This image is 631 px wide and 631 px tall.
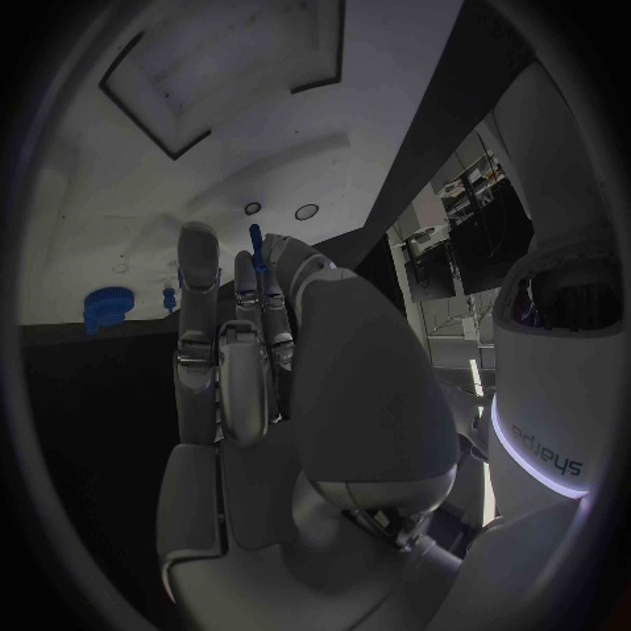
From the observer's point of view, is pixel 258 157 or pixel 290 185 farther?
pixel 290 185

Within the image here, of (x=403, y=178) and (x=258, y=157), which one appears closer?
(x=258, y=157)

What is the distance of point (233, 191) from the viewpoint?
0.303ft

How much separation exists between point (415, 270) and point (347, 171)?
4.770ft

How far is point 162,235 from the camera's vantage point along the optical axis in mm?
94

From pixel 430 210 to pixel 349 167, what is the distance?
1.56 meters

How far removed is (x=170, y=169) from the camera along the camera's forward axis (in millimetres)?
60

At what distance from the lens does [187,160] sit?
62 millimetres

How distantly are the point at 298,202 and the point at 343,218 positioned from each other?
8.4 cm

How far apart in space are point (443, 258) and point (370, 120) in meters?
1.55

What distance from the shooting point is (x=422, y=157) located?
123 millimetres

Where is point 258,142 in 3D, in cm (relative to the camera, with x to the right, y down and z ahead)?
(-2.9, -7.3, 7.4)

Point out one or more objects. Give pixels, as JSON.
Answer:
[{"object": "board", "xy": [198, 91]}, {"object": "thin blue peg", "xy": [254, 244]}]

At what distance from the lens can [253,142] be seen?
0.07 m

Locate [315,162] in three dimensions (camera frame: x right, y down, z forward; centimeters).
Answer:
(0.0, -7.7, 9.6)

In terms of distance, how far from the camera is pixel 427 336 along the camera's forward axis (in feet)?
10.90

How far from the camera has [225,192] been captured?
0.09 meters

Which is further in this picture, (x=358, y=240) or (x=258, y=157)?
(x=358, y=240)
